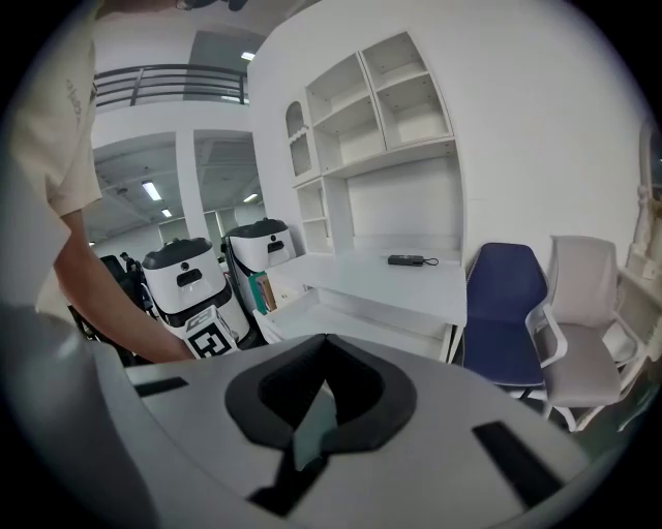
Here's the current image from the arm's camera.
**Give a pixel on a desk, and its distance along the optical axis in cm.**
column 398, row 278, 57 centimetres

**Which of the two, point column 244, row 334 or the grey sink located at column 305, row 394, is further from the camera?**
not in the image

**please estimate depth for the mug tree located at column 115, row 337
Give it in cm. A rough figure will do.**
not in this picture

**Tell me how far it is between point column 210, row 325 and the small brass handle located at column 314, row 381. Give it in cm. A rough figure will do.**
small brass handle not found

